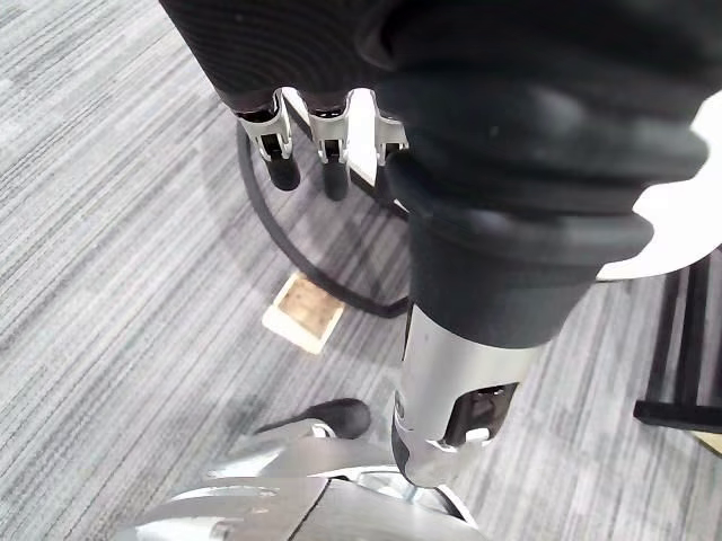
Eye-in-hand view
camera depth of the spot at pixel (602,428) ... 66.3 cm
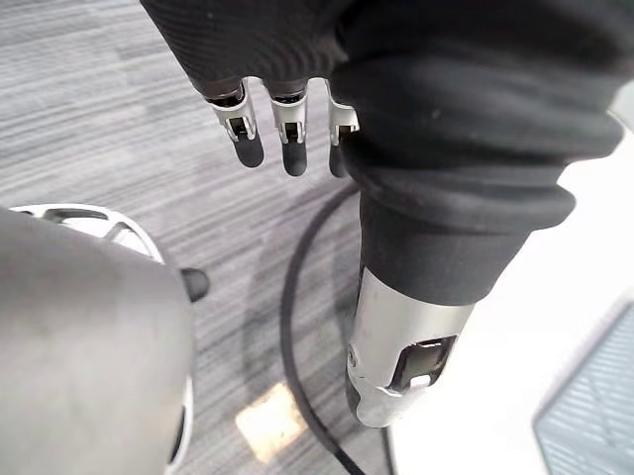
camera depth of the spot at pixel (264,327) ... 57.4 cm
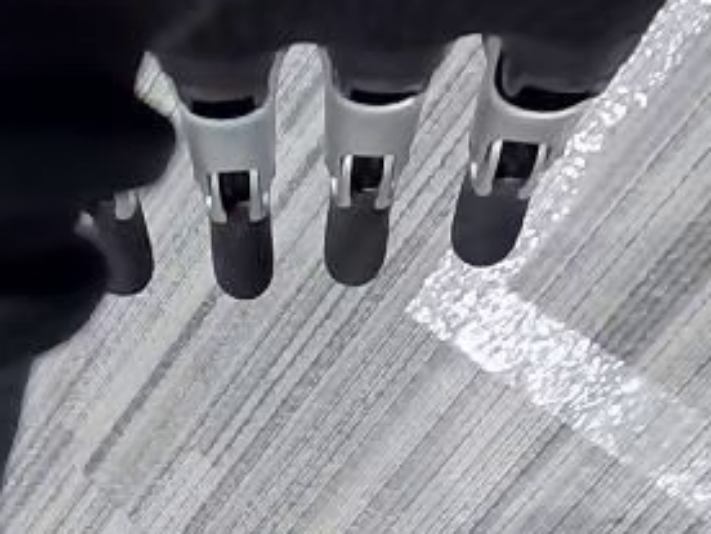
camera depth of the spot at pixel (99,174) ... 5.9 cm
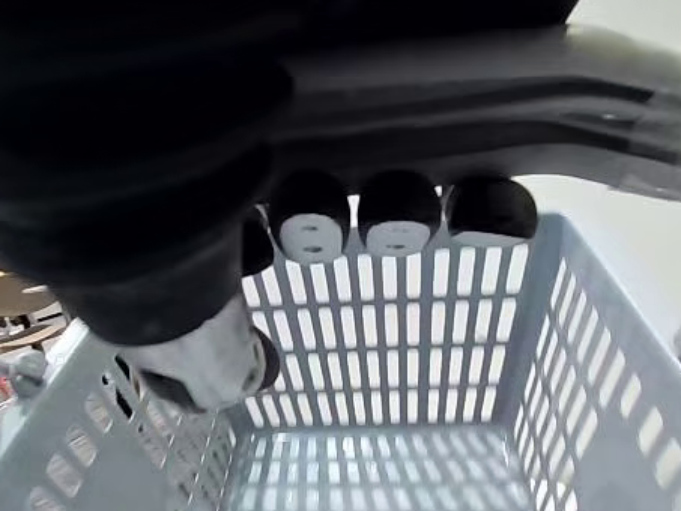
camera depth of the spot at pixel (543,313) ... 29.0 cm
